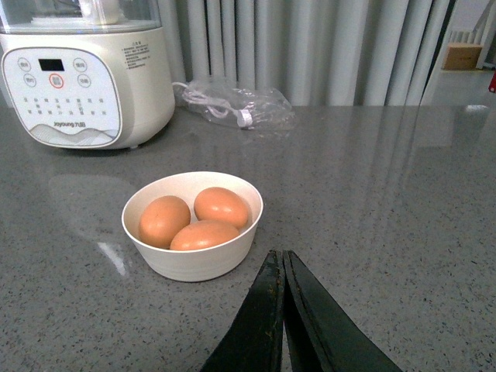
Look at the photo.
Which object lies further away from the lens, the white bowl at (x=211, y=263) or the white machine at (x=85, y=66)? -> The white machine sits farther back.
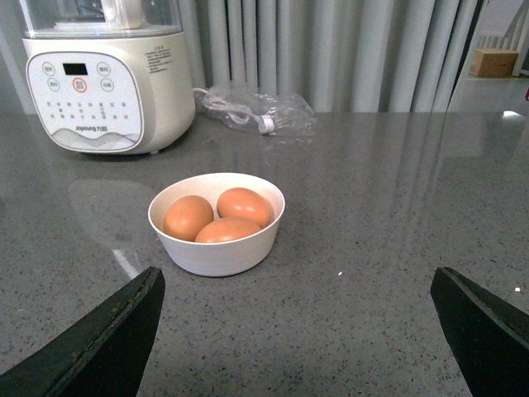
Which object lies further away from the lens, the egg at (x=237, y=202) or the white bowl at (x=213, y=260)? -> The egg sits farther back.
